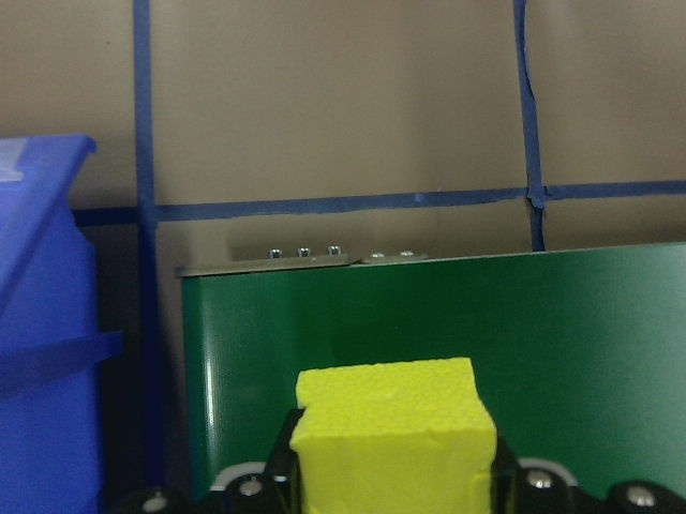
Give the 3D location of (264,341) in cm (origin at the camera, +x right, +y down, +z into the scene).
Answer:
(-3.8, 3.8, 22.8)

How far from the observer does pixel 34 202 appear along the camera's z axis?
208 millimetres

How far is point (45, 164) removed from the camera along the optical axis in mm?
229

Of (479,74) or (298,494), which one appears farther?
(479,74)

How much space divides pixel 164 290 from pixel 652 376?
26.7cm

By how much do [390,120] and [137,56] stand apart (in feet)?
0.52

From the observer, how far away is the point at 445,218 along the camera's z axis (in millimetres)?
313

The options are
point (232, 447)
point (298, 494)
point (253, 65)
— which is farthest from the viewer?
point (253, 65)

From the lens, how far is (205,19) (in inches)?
12.04

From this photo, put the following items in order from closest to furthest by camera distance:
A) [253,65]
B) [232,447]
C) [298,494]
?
[298,494], [232,447], [253,65]

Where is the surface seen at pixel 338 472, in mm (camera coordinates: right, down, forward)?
(-2, 56, 129)

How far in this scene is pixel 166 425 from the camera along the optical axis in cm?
28.7

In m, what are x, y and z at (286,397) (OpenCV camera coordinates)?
(-0.028, 0.064, 0.227)

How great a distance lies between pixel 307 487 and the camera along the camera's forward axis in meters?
0.13

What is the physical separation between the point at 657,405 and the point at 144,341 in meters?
0.28

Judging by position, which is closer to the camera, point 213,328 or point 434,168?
point 213,328

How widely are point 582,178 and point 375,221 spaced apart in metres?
0.14

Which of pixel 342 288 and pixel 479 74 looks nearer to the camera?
pixel 342 288

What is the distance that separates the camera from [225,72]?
12.01 inches

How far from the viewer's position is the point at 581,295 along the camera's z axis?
24.7 cm

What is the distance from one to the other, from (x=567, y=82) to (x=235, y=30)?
0.22m

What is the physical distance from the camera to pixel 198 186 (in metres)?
0.30

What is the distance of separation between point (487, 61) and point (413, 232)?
4.88 inches
